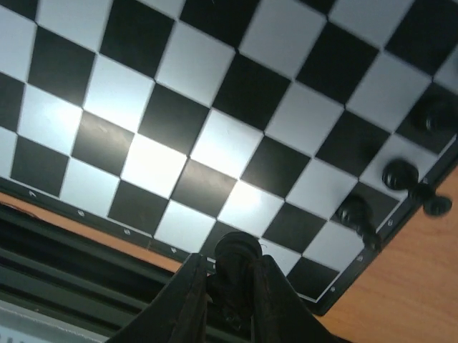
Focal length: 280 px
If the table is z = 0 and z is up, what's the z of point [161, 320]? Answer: Approx. 13.3 cm.
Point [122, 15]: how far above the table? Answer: Approx. 1.8 cm.
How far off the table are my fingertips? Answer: Approx. 9.5 cm.
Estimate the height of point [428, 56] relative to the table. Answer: Approx. 1.8 cm.
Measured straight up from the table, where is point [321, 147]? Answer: Approx. 1.8 cm.
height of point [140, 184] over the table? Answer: Approx. 1.7 cm.
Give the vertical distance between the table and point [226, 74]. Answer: Approx. 1.8 cm.
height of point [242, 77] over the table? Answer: Approx. 1.8 cm.
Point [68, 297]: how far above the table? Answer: Approx. 0.0 cm.
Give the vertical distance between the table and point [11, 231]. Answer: Approx. 0.0 cm.
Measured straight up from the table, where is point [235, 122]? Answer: Approx. 1.8 cm.
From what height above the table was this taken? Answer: Approx. 16.9 cm.
